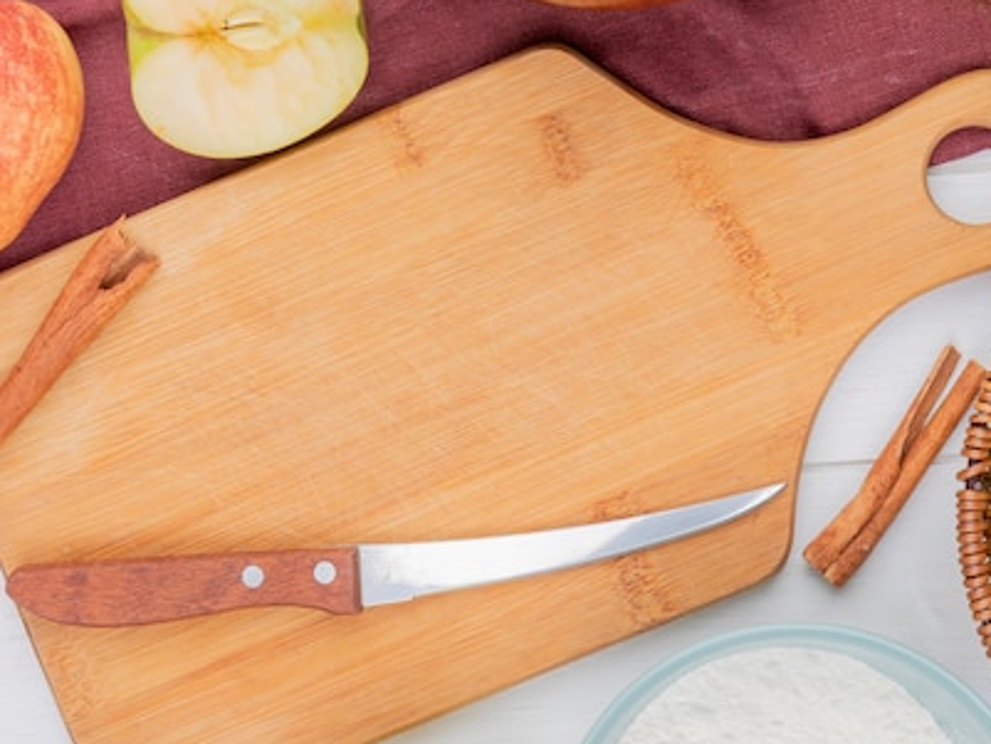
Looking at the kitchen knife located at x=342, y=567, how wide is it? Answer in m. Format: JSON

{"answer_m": 0.018}

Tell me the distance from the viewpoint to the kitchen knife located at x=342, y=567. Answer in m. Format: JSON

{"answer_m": 0.723}

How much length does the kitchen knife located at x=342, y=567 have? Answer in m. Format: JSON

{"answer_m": 0.224}

